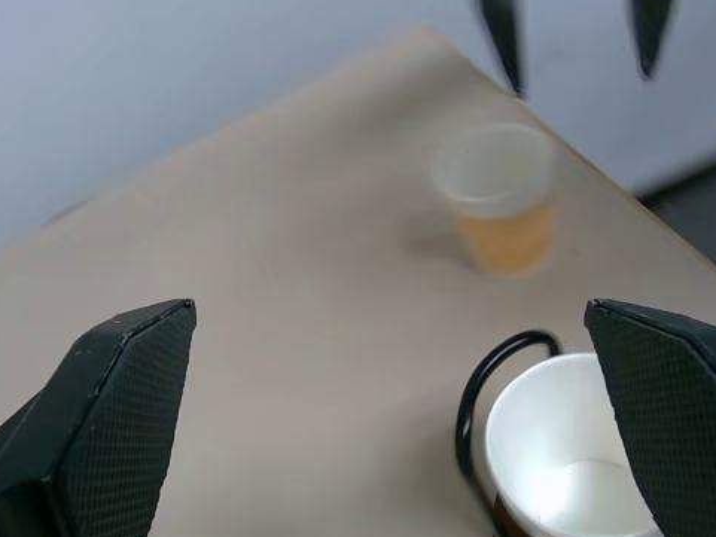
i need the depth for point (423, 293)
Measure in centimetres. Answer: 42.5 cm
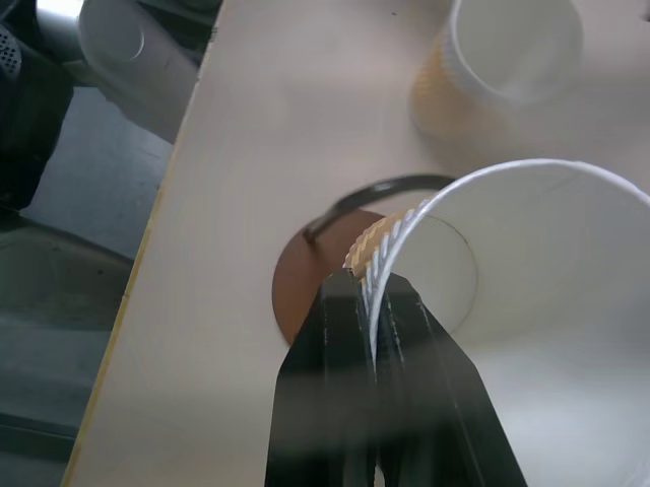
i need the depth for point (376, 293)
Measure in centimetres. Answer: 7.4 cm
